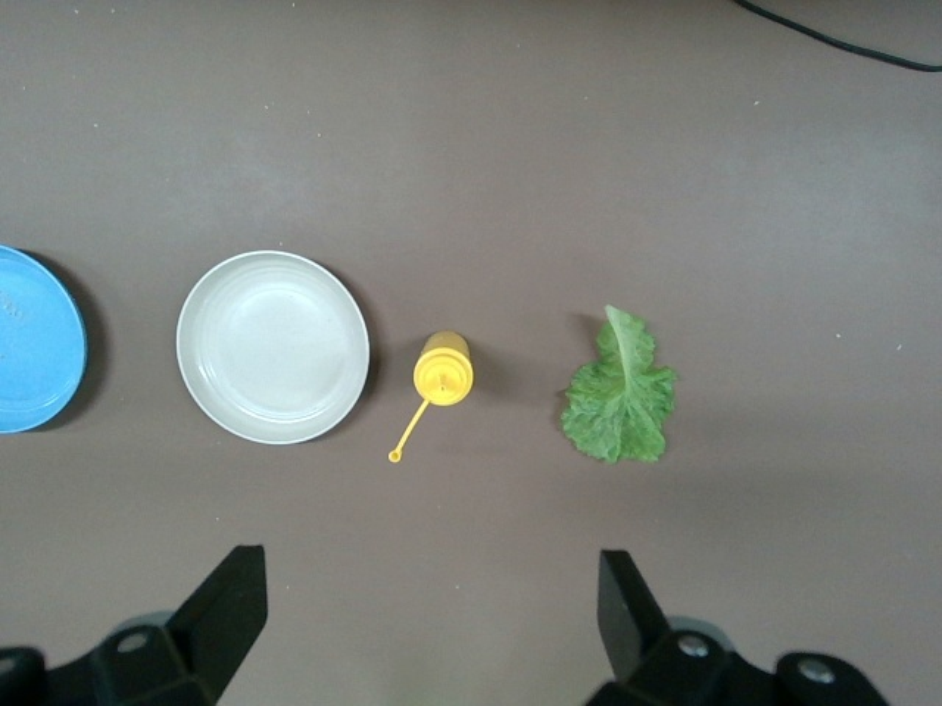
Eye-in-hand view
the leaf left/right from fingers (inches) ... right by 6.4
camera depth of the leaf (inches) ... 22.8
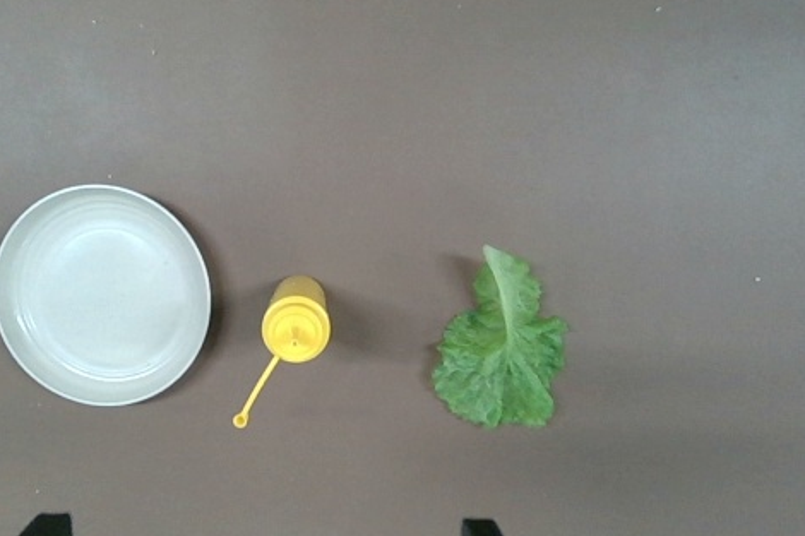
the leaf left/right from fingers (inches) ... right by 6.9
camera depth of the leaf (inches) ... 22.7
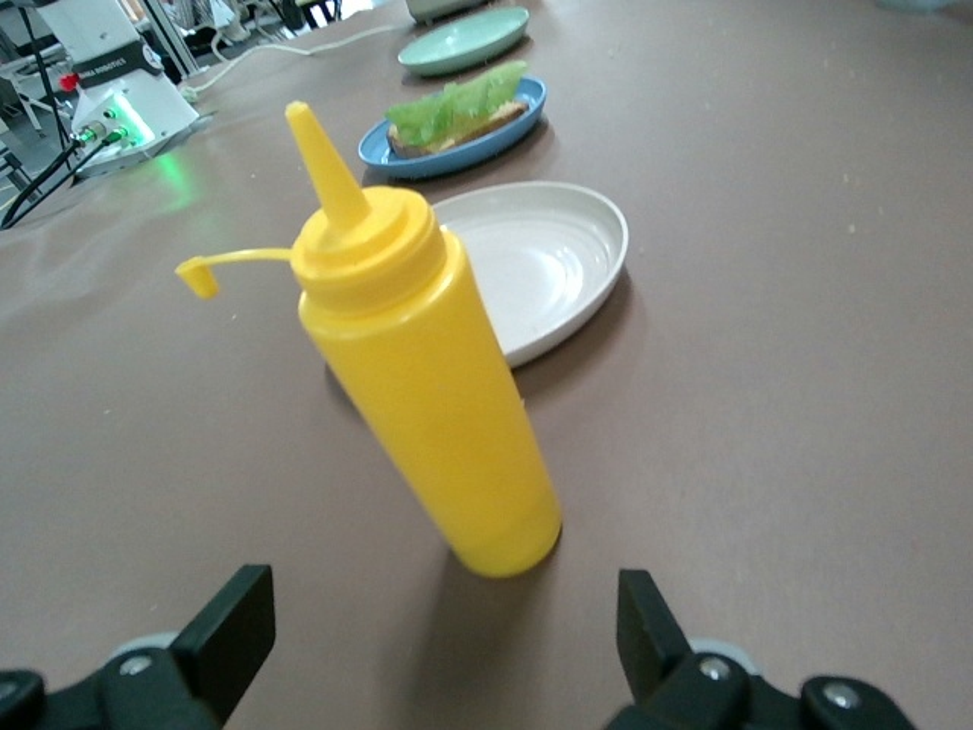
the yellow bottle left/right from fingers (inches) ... left by 0.5
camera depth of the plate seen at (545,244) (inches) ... 15.5
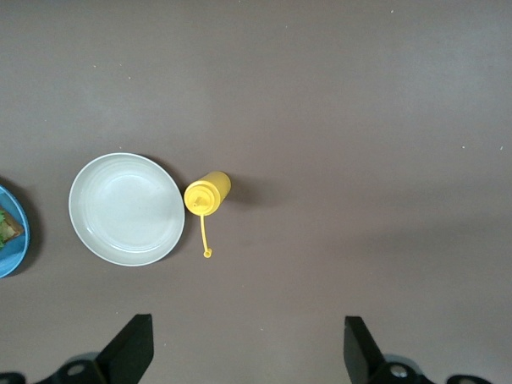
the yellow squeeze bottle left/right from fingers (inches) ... left by 2.7
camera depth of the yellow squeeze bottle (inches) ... 16.2
